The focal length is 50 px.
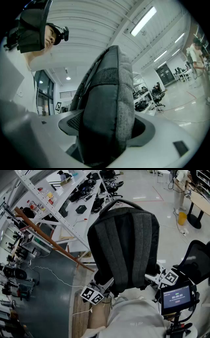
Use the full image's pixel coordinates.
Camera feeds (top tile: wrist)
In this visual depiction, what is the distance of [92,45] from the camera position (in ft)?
4.41

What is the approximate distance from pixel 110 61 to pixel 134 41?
2411 millimetres

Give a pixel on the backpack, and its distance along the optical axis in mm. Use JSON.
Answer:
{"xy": [108, 108], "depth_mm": 68}

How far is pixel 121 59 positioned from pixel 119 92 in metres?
0.07

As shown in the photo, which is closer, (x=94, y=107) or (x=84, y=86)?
(x=94, y=107)

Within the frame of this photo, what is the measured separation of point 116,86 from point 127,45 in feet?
7.69

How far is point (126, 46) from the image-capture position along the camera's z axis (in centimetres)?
165.1

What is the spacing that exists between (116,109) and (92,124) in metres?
0.05

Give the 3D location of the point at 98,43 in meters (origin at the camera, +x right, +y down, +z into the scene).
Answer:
(-0.234, -1.309, 1.348)

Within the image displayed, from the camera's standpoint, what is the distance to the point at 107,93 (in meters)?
0.07

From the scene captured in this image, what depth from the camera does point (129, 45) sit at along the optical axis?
5.366 ft

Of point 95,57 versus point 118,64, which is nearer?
point 118,64

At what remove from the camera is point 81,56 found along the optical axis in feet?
5.11

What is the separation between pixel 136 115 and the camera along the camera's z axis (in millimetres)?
67

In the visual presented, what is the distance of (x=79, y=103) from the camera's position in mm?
96

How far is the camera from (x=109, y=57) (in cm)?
10.8

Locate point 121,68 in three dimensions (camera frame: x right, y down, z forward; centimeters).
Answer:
(3.2, -3.0, 9.2)

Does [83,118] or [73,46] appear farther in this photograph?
[73,46]
